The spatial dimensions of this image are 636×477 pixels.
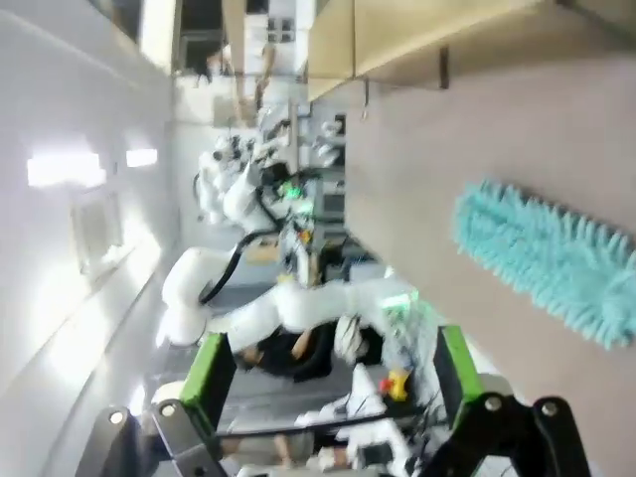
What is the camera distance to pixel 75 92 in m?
2.277

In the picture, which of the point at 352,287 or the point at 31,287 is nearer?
the point at 352,287

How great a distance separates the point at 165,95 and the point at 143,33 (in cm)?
116.2

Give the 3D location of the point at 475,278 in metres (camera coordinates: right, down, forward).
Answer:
(0.237, 0.050, 0.504)

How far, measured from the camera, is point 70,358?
7.040ft

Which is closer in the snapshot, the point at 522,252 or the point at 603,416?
the point at 603,416

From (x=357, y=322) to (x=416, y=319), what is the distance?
146.9 centimetres

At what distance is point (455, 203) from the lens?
545mm

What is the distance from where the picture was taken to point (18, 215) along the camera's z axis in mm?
1671

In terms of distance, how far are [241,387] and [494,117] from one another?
4156 millimetres

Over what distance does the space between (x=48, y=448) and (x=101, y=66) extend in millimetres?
3268

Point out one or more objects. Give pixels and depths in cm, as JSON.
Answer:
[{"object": "duster", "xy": [547, 262], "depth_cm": 33.3}]

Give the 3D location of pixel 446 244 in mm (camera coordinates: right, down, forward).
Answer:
(219, -2, 585)

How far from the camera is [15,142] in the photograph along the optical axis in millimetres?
1572

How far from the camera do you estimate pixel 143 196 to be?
4.299 metres

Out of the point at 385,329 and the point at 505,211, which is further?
the point at 385,329

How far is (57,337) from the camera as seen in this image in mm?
2014

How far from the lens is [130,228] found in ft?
12.438
